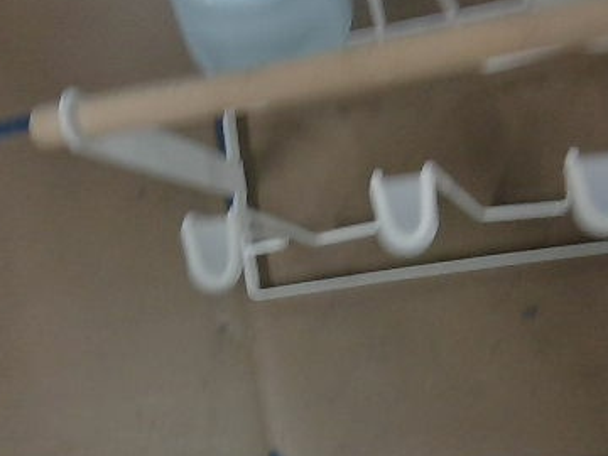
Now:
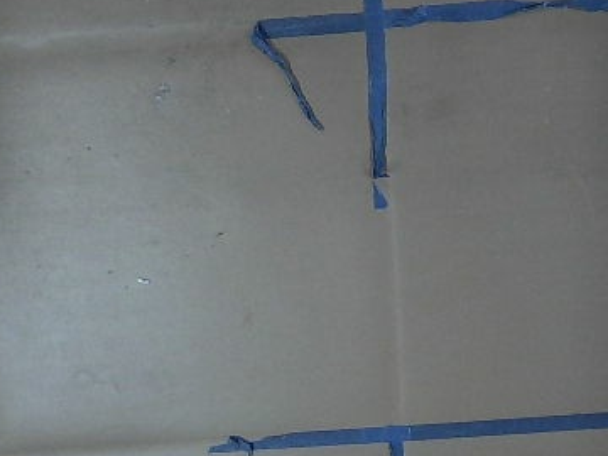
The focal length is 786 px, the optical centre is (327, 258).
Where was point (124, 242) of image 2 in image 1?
out of view
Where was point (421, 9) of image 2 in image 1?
out of view
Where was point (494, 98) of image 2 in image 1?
out of view
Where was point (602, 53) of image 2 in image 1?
out of view
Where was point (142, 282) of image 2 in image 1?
out of view
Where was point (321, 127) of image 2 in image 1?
out of view
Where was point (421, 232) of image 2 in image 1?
out of view
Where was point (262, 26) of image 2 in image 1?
out of view
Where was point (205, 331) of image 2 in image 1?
out of view
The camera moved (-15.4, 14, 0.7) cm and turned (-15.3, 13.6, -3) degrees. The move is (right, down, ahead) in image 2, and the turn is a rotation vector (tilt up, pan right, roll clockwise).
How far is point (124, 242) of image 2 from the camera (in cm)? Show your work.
Same point in image 1: out of view, so can't triangulate
Estimated depth ≈ 45.0 cm
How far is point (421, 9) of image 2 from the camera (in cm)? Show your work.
Same point in image 1: out of view, so can't triangulate
Estimated depth ≈ 41.9 cm
